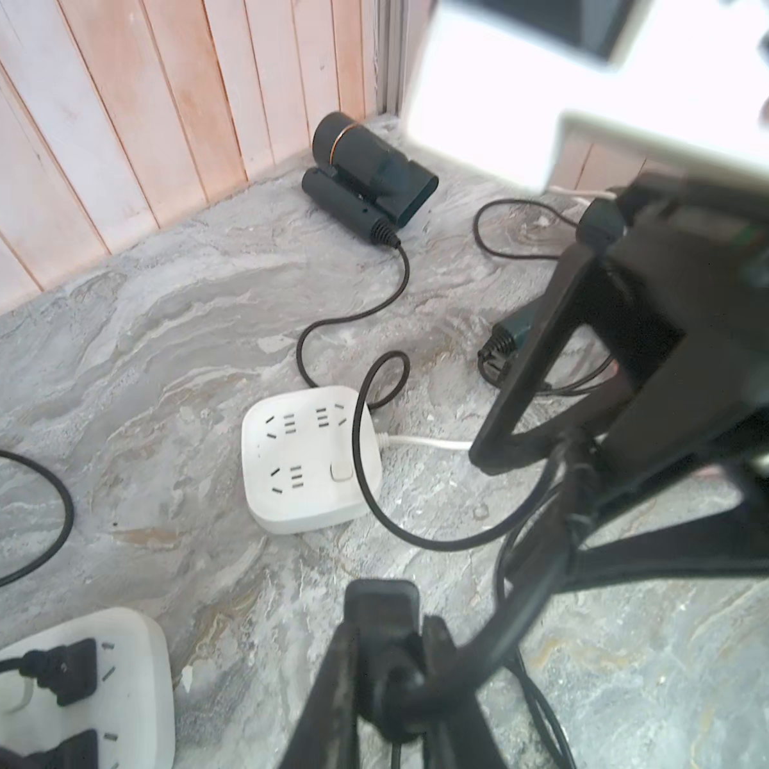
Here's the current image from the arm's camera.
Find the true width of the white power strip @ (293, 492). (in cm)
7.7 cm.
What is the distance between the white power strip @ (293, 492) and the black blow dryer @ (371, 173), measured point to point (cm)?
34.5 cm.
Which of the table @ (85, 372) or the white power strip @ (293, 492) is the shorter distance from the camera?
The white power strip.
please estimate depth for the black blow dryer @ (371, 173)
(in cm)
47.5 cm.
